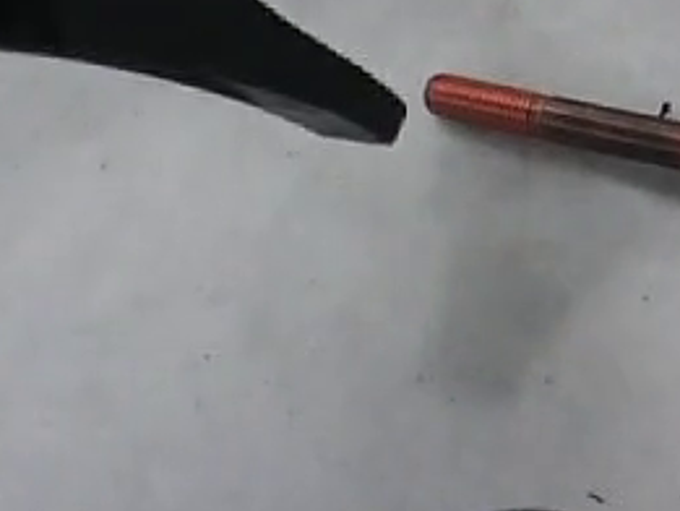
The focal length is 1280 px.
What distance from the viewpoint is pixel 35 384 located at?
0.976ft

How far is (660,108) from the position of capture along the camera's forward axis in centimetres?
27.6

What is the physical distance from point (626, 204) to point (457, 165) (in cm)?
4.0

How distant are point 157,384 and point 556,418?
8.9 centimetres

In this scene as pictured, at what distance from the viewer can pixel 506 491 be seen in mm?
252

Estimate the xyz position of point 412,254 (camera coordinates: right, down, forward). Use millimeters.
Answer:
(16, 0, 281)

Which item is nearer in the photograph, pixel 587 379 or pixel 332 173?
pixel 587 379

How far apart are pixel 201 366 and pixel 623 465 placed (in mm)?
96

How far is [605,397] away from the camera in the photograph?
0.831ft

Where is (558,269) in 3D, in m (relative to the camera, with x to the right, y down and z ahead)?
(0.046, 0.003, 0.268)

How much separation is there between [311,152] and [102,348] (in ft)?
0.210

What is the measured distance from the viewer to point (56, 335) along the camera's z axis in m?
0.301

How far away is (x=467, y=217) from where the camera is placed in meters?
0.280

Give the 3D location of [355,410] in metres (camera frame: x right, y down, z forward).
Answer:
(0.003, 0.033, 0.270)

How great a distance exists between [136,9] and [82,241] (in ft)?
0.528

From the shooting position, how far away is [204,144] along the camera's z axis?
310 millimetres

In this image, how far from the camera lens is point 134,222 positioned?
1.008 ft

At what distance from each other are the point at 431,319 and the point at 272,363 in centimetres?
3.6

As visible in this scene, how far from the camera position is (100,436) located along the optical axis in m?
0.287
